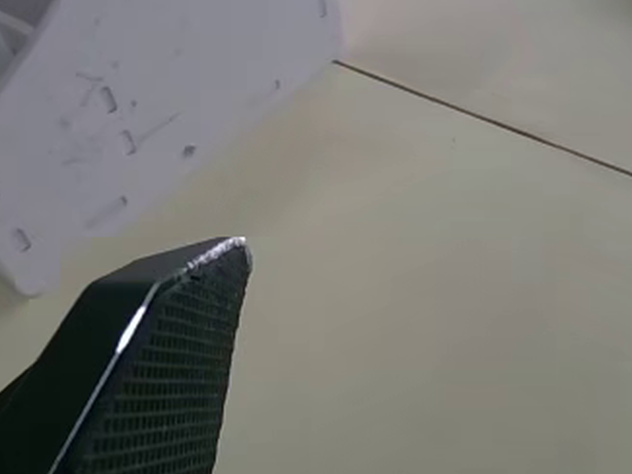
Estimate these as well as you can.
Input: How much distance separates the camera from pixel x=154, y=47? Answer in cm.
Output: 29.9
Input: How much distance separates the camera from pixel x=518, y=107? Answer in cm.
Output: 35.1
Input: How much distance separates the camera from pixel x=477, y=113? Answer in cm.
Output: 35.2
Input: How much distance separates the camera from pixel x=510, y=203? Answer in cm.
Output: 31.2
